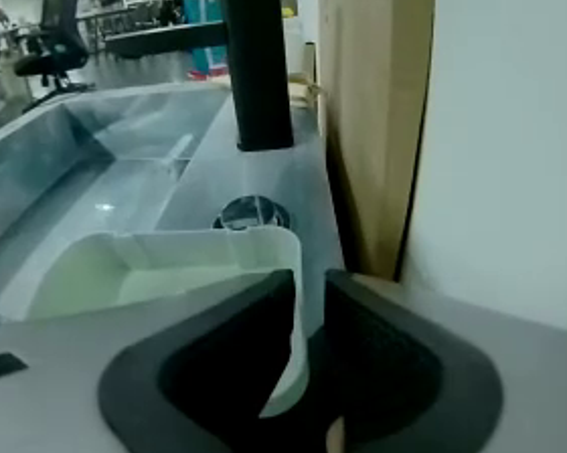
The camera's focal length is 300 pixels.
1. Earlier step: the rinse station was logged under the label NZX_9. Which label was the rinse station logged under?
The rinse station was logged under the label NZX_9.
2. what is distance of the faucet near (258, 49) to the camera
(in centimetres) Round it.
22
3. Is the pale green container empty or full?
The part of the pale green container that can be seen looks empty.
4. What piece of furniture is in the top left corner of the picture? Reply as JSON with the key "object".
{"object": "office chair"}
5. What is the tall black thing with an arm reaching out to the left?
It looks like a black faucet.
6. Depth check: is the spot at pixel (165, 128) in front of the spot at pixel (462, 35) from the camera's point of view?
no
